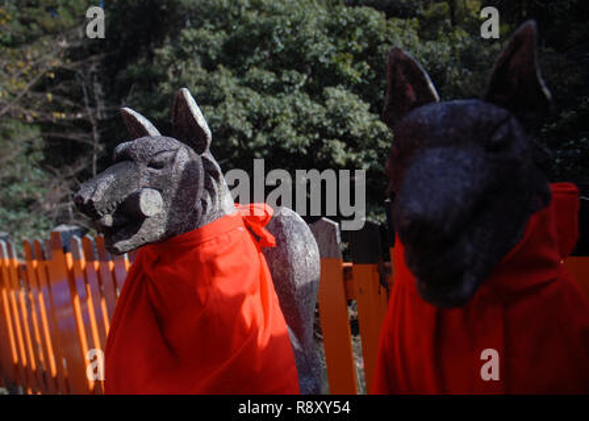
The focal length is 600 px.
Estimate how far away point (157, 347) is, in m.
1.34
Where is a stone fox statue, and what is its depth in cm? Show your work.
Pixel: (200, 271)
Edge pixels: (124, 108), (258, 392)
Apparent size = √((258 − 124)² + (392 − 108)²) = 314 px
Actual size ≈ 69.6 cm
Distance from the camera = focal length × actual size ÷ apparent size = 600 × 69.6 ÷ 314 = 133.0 cm
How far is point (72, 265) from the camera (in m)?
2.37
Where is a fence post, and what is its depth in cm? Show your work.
Pixel: (334, 311)
Edge pixels: (325, 219), (343, 394)
Apparent size = √((343 − 325)² + (394 − 219)²) = 176 px
Actual size ≈ 50.0 cm
Distance from the camera = focal length × actual size ÷ apparent size = 600 × 50.0 ÷ 176 = 170.5 cm
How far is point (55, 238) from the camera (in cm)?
239.4
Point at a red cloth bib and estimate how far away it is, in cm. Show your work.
Pixel: (203, 316)
Edge pixels: (126, 392), (274, 242)
Apparent size = √((274 − 126)² + (392 − 242)²) = 211 px
Actual size ≈ 46.6 cm
Distance from the camera = focal length × actual size ÷ apparent size = 600 × 46.6 ÷ 211 = 132.5 cm
